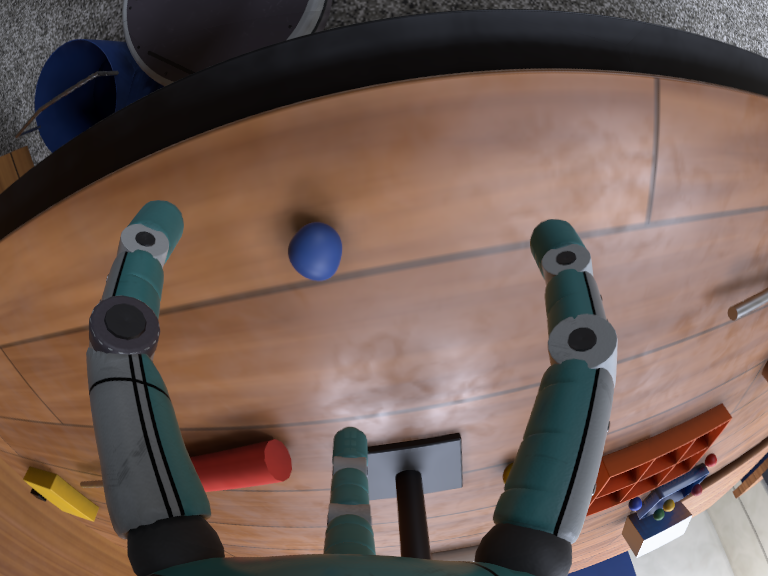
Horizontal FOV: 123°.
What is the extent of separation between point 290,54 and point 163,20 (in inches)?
30.08

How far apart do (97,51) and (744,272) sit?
4.737 ft

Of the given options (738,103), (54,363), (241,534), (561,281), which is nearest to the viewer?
(561,281)

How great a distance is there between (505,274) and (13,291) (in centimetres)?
36.8

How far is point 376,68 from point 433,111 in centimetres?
6.8

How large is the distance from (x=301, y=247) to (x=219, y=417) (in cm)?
18.3

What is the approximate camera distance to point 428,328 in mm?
207

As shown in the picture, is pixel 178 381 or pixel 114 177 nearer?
pixel 114 177

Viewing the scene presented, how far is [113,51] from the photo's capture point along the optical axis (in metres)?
0.566

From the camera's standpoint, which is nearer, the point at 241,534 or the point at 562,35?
the point at 562,35

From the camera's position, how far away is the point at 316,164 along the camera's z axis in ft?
0.501

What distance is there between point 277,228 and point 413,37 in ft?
0.439

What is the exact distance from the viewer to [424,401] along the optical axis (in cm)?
24.4

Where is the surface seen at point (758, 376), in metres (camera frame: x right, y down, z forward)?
(0.549, 0.130, 0.303)

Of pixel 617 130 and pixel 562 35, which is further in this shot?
pixel 562 35

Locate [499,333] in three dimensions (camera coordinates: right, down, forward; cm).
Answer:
(7.2, 2.8, 21.2)

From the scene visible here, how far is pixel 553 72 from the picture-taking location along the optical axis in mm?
130

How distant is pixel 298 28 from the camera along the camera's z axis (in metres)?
0.608

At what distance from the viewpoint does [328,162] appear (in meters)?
0.153

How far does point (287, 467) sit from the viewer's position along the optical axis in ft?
0.852

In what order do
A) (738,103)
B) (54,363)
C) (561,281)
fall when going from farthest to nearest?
1. (54,363)
2. (738,103)
3. (561,281)

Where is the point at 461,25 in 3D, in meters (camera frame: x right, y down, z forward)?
(0.045, -0.153, 0.165)

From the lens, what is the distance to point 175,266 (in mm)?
177
